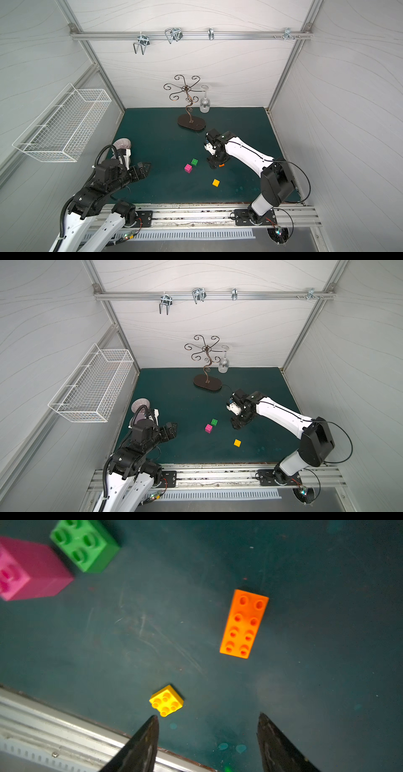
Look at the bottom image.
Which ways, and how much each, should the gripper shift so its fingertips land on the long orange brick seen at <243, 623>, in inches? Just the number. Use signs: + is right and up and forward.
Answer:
[1.6, 1.7, 2.9]
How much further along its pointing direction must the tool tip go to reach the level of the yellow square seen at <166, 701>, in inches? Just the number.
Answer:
2.8
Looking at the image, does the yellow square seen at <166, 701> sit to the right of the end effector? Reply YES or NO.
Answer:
NO
